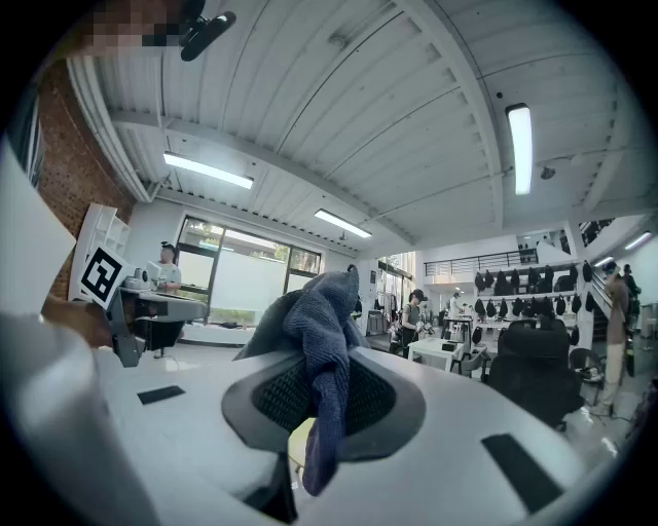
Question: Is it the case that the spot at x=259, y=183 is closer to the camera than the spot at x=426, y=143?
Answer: no

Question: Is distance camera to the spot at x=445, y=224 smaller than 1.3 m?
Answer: no

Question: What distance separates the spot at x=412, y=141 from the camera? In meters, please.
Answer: Measured from the camera, the spot at x=412, y=141 is 1.28 m away.

